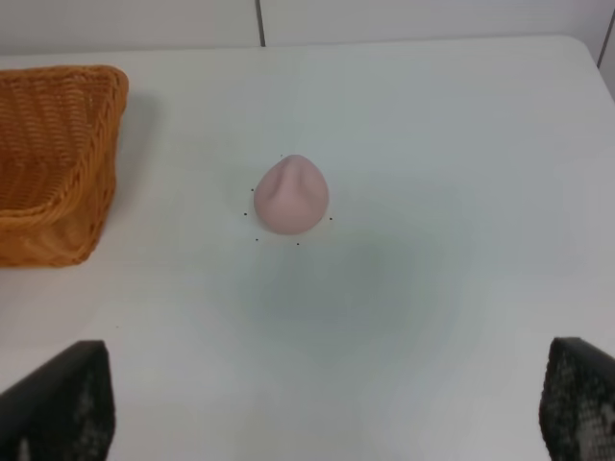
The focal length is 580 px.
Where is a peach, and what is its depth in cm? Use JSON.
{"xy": [290, 195], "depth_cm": 48.2}
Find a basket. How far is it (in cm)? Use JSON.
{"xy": [53, 158], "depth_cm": 55.8}
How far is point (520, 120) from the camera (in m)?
0.581
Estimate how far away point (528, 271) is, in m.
0.461
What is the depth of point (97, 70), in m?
0.512
